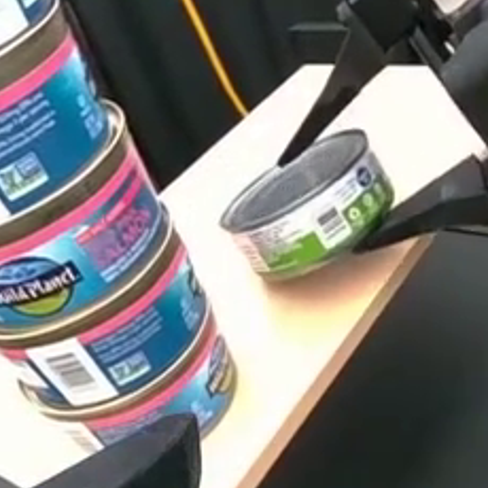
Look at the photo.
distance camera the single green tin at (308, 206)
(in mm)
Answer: 313 millimetres
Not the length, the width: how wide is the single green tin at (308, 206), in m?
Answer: 0.077 metres
